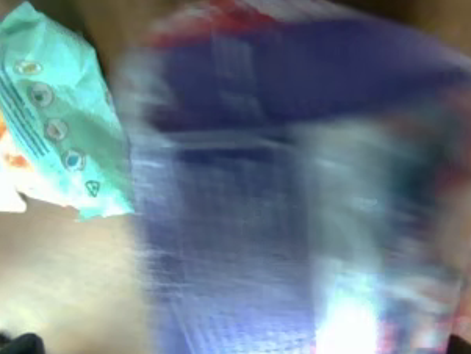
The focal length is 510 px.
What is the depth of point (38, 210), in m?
0.421
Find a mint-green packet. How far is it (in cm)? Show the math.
Position in the image: (41, 63)
Edge pixels: (15, 10), (107, 214)
Size in pixels = sqrt((107 - 15)^2 + (214 - 10)^2) = 224 px
Actual size: about 11.3 cm
Depth = focal length * actual size / size in pixels = 510 * 11.3 / 224 = 25.7 cm
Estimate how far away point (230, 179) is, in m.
0.077
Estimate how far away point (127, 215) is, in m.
0.325
